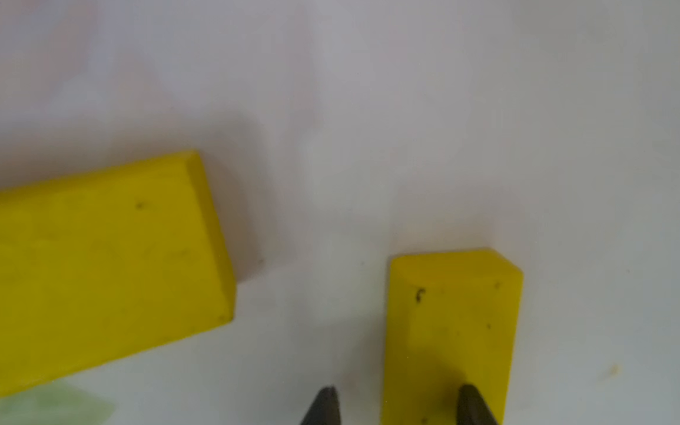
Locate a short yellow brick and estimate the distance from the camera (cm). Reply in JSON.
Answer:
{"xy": [447, 345], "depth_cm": 9.1}

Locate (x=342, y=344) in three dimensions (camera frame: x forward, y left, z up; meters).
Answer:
(0.101, -0.002, -0.030)

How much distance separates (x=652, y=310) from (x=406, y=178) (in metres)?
0.103

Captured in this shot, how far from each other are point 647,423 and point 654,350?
31 mm

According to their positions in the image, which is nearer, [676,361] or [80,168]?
[80,168]

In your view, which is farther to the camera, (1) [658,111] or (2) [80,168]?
(1) [658,111]

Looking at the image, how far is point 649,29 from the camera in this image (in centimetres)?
9.3

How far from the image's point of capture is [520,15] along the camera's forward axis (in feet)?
0.281

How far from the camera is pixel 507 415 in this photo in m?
0.122

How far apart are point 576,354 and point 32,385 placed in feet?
0.442

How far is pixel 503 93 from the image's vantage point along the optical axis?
91 millimetres

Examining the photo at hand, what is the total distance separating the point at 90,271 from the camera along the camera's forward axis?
7.0cm

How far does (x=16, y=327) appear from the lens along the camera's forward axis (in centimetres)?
7.1

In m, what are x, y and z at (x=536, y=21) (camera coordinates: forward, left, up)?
(0.087, -0.048, 0.043)

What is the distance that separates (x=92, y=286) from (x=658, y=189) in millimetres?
144

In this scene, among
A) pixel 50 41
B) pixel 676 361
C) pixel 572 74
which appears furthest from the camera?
pixel 676 361

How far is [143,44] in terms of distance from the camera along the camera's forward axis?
75 millimetres

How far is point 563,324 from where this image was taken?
0.116m
